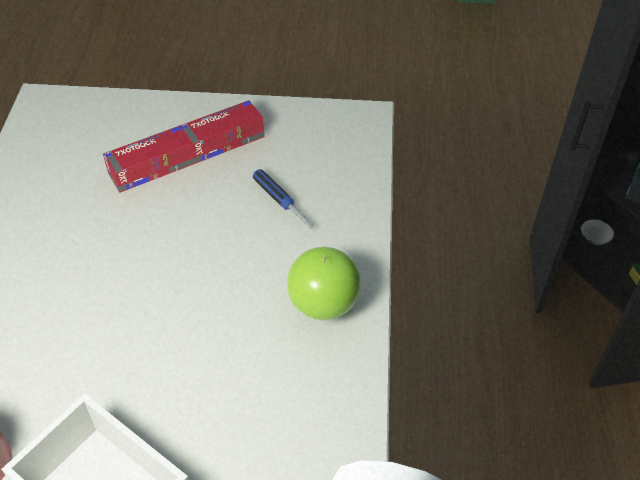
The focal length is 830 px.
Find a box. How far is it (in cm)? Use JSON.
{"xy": [184, 145], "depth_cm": 107.4}
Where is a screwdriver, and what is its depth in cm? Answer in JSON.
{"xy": [278, 194], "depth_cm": 104.8}
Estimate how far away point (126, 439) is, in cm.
79.4
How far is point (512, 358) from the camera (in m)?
1.993
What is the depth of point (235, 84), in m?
2.640
